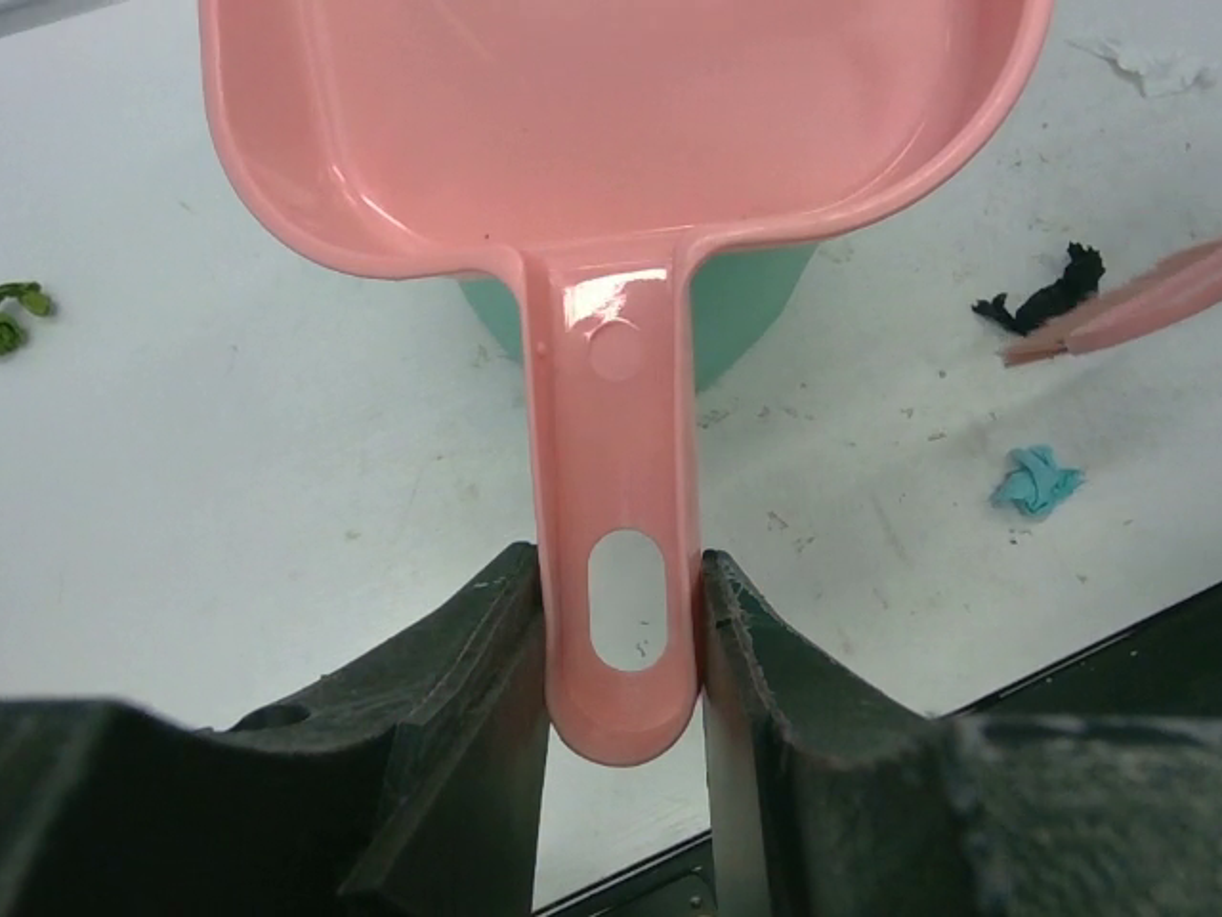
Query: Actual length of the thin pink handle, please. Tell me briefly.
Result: The estimate for the length of the thin pink handle is 7.9 centimeters.
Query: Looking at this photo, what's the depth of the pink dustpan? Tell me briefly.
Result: The pink dustpan sits 16.1 centimeters from the camera.
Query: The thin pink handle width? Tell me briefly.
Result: The physical width of the thin pink handle comes out to 2.5 centimeters.
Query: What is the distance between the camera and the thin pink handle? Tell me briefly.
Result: From the viewpoint of this photo, the thin pink handle is 13.2 centimeters away.
